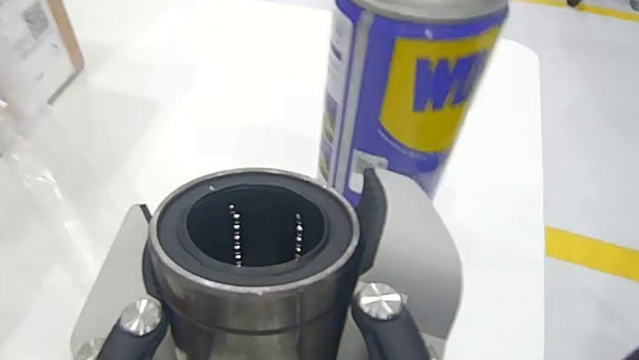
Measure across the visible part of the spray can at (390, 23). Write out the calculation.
Real size ≈ 5.9 cm
Edge pixels: (332, 17), (496, 36)
Size in pixels = √((496 - 332)² + (36 - 17)²) = 165 px
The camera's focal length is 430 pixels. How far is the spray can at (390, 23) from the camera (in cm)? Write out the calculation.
Depth = focal length × real size / size in pixels = 430 × 5.9 / 165 = 15.4 cm
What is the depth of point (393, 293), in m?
0.084
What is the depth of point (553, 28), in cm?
174.2
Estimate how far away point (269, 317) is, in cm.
8.9
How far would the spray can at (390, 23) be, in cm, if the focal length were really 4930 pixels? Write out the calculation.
Depth = focal length × real size / size in pixels = 4930 × 5.9 / 165 = 176.3 cm
